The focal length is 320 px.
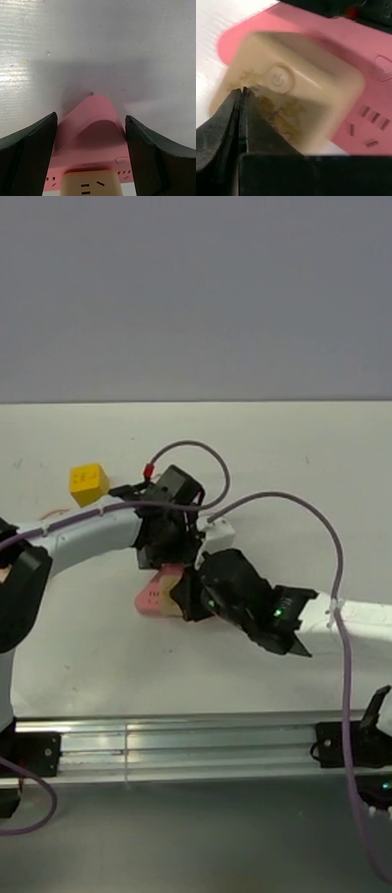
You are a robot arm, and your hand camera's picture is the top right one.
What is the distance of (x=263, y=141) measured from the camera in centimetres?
8.8

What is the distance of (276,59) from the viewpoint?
0.484ft

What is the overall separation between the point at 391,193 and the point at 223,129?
6.9cm

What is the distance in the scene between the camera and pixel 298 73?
0.14 metres

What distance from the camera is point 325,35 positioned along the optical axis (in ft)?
0.65

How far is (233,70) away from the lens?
155mm

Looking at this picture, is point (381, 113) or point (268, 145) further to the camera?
point (381, 113)

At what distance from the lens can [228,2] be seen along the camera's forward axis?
0.838 feet

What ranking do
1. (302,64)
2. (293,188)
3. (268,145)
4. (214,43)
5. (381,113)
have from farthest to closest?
(214,43) → (381,113) → (302,64) → (268,145) → (293,188)

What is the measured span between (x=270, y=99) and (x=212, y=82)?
0.410ft

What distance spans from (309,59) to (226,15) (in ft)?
0.43

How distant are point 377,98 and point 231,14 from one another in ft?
0.45

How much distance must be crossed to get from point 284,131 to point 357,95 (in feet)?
0.18

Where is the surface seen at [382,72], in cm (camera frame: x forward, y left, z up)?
(19.0, -5.1, 1.5)

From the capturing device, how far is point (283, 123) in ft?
0.49

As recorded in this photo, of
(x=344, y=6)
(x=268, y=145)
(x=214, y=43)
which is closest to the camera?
(x=268, y=145)

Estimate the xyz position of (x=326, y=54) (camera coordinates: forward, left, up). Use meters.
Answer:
(0.176, -0.018, 0.024)

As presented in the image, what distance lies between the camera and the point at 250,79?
152mm

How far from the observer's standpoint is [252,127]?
9.9 centimetres

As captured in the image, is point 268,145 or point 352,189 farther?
point 268,145

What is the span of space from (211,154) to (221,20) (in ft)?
0.66

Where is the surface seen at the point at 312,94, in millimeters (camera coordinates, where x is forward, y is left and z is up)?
(143, -8, 2)

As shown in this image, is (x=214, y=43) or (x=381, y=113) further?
(x=214, y=43)
